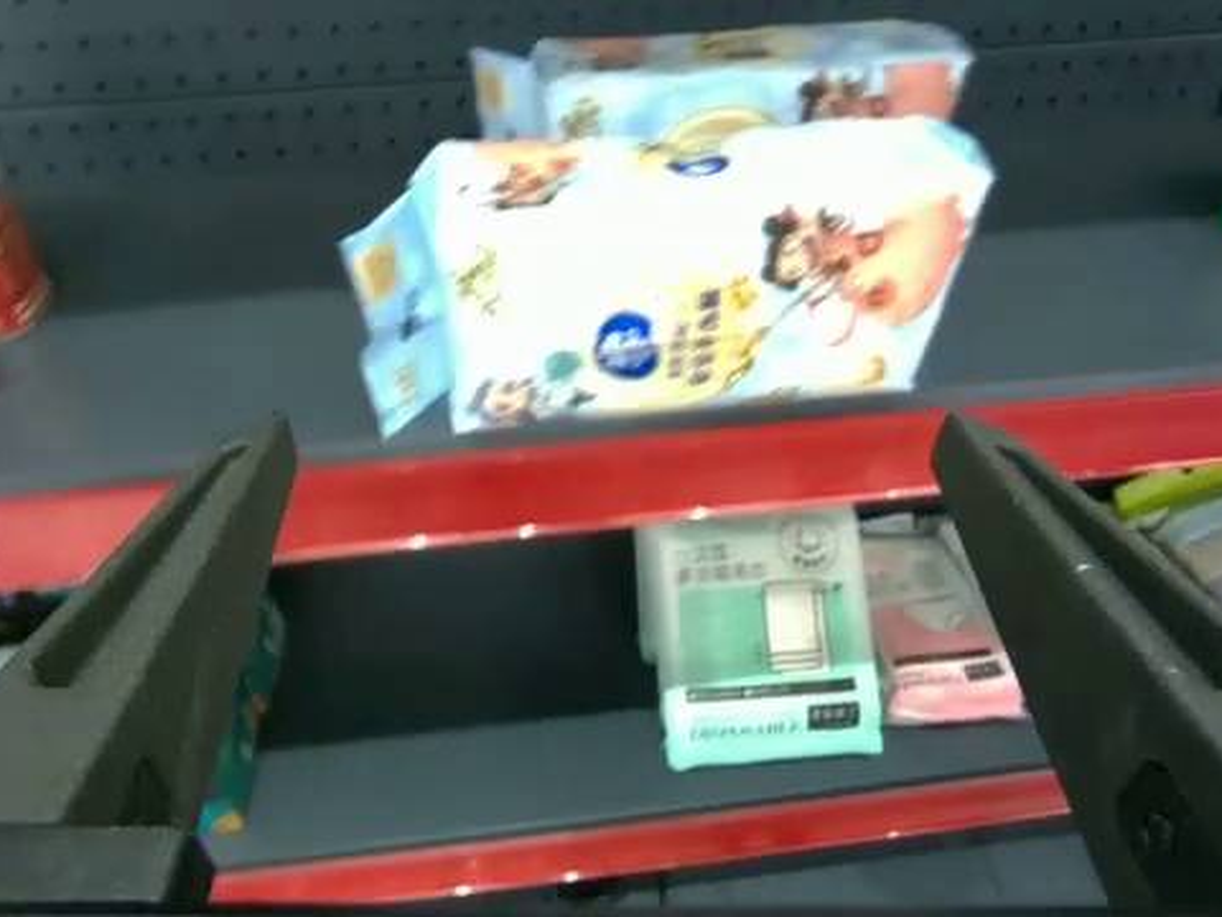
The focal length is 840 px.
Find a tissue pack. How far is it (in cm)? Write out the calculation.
Location: (594, 276)
Opposite edges: (357, 293), (957, 258)
Apparent size = sqrt((957 - 357)**2 + (293 - 258)**2) = 601 px
Actual size ~ 22.6 cm
Distance from the camera = focal length * actual size / apparent size = 840 * 22.6 / 601 = 31.6 cm
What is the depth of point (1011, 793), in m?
0.664
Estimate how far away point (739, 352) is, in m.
0.336
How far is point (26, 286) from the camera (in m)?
0.409
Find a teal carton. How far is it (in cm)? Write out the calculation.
Location: (757, 645)
Opposite edges: (645, 650), (868, 630)
Apparent size = sqrt((868 - 645)**2 + (650 - 630)**2) = 224 px
Actual size ~ 17.8 cm
Distance from the camera = focal length * actual size / apparent size = 840 * 17.8 / 224 = 66.8 cm
